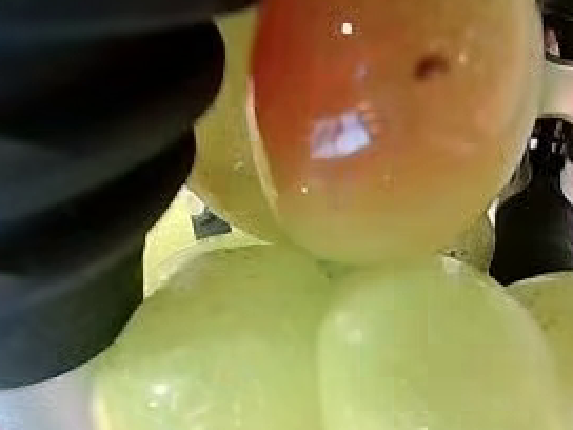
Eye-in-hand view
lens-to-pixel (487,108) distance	6.9cm
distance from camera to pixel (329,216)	7.3cm
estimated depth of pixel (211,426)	7.2cm
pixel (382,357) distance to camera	6.9cm
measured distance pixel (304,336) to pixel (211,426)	1.4cm
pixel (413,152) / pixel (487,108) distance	0.9cm
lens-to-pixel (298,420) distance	7.5cm
